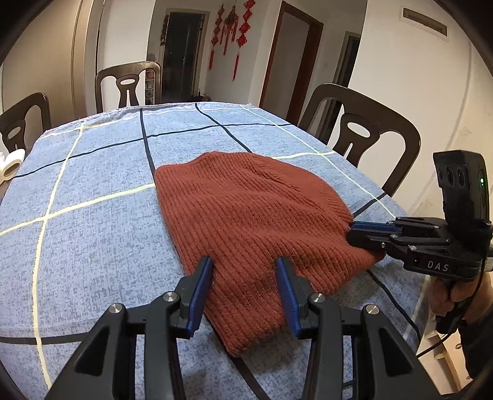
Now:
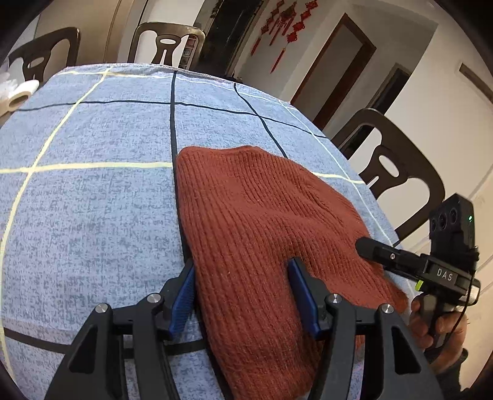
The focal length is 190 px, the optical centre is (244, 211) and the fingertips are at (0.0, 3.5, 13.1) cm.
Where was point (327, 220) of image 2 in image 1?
[282, 191]
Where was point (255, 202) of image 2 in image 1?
[218, 191]
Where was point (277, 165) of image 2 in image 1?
[232, 160]
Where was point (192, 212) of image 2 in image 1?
[171, 211]
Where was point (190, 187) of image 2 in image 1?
[165, 195]
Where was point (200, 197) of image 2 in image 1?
[175, 199]
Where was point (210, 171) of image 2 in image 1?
[178, 179]
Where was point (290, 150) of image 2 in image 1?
[253, 145]
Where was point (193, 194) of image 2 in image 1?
[171, 198]
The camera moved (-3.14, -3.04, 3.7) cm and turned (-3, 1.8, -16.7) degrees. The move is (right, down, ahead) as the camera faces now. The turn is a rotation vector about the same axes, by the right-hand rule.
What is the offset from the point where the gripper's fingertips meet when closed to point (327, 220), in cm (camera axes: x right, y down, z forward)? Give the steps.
In image 1: (282, 191)
Lens distortion: too large to triangulate
Estimated depth ≈ 15.6 cm
Right of the camera ≈ 7.3 cm
Down from the camera ≈ 0.8 cm
Offset = (right, down, depth) − fingertips = (7.3, 0.8, 15.6) − (0.0, 3.5, 13.1) = (7.3, -2.7, 2.5) cm
Is that point where the fingertips would close? no
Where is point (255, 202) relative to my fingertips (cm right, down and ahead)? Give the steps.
In image 1: (218, 191)
Lens distortion: small
With the camera's turn undone = (218, 191) rotated by (3, -1.8, 16.7) degrees = (220, 173)
Disparity in x = 220 − 255 = -35 px
Pixels from centre = 220 − 244 = -24 px
Depth = (focal length × move right − pixels from centre × move ahead) / disparity = (190 × (-3.14) − (-24) × 3.7) / (-35) = (-596.6 − (-88.8)) / (-35) = -507.8 / (-35) = 14.5 cm
Right of the camera = (x − centre x) × depth / focal length = (255 − 244) × 14.5 / 190 = 0.8 cm
Down from the camera = (y − centre y) × depth / focal length = (202 − 211) × 14.5 / 190 = -0.7 cm
Offset = (right, down, depth) − fingertips = (0.8, -0.7, 14.5) − (0.0, 3.5, 13.1) = (0.8, -4.2, 1.4) cm
Is that point where the fingertips would close? no
